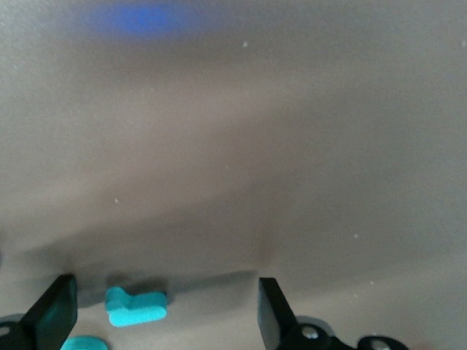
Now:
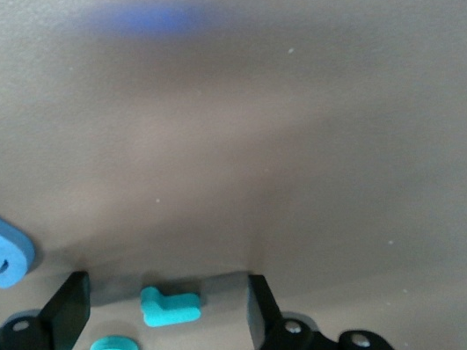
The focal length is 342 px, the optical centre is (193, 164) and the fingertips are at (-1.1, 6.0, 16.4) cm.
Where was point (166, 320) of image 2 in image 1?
[132, 319]
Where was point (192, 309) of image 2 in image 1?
[158, 307]
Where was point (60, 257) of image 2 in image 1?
[20, 260]
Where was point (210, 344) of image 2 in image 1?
[180, 341]
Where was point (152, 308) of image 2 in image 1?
[117, 308]
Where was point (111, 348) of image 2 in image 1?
[78, 349]
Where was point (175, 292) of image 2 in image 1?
[142, 291]
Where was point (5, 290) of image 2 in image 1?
out of view
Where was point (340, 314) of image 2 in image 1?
[320, 301]
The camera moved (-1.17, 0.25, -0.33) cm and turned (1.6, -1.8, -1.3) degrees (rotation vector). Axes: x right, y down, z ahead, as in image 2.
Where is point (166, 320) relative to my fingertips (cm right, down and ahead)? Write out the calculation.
Match in image 1: (132, 319)
Lens distortion: small
Without the rotation = (132, 319) rotated by (-1.6, 1.8, 1.3) degrees = (139, 328)
Parallax in x = 139 - 166 = -27 px
Pixels from centre = 139 - 193 = -54 px
Depth = (focal length * move right - pixels from centre * move ahead) / parallax = (342 * (-1.17) - (-54) * (-0.33)) / (-27) = (-400.14 - 17.82) / (-27) = -417.96 / (-27) = 15.5 cm
Right of the camera = (x - centre x) * depth / focal length = (166 - 193) * 15.5 / 342 = -1.2 cm
Down from the camera = (y - centre y) * depth / focal length = (320 - 164) * 15.5 / 342 = 7.1 cm
Offset = (right, down, depth) - fingertips = (-1.2, 7.1, 15.5) - (-1.1, 6.0, 16.4) = (-0.1, 1.1, -0.9) cm
If I closed now, would that point be between the fingertips? maybe
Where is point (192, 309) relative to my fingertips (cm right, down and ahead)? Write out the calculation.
Match in image 1: (158, 307)
Lens distortion: small
Without the rotation = (158, 307) rotated by (-1.6, 1.8, 1.3) degrees = (165, 317)
Parallax in x = 165 - 192 = -27 px
Pixels from centre = 165 - 193 = -28 px
Depth = (focal length * move right - pixels from centre * move ahead) / parallax = (342 * (-1.17) - (-28) * (-0.33)) / (-27) = (-400.14 - 9.24) / (-27) = -409.38 / (-27) = 15.2 cm
Right of the camera = (x - centre x) * depth / focal length = (192 - 193) * 15.2 / 342 = 0.0 cm
Down from the camera = (y - centre y) * depth / focal length = (309 - 164) * 15.2 / 342 = 6.4 cm
Offset = (right, down, depth) - fingertips = (0.0, 6.4, 15.2) - (-1.1, 6.0, 16.4) = (1.1, 0.4, -1.2) cm
If I closed now, would that point be between the fingertips? yes
